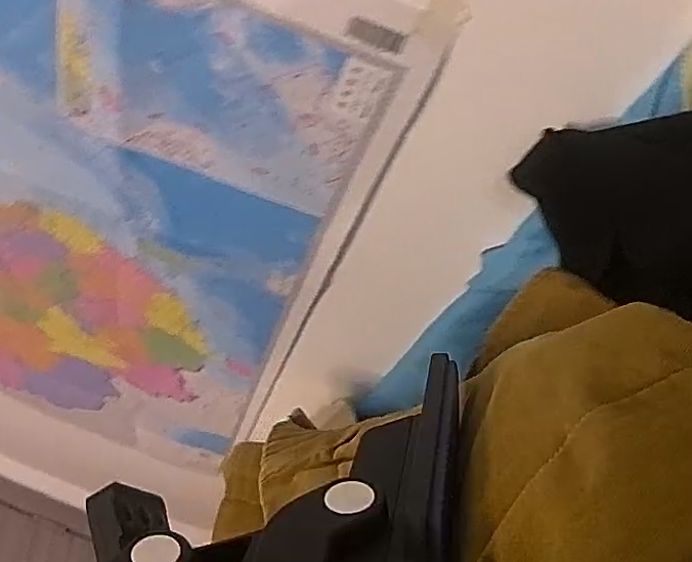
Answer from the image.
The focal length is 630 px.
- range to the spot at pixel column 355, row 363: 0.580 m
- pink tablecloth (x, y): not visible
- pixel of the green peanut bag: not in view
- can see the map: 1
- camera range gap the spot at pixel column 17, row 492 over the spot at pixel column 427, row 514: 1.460 m
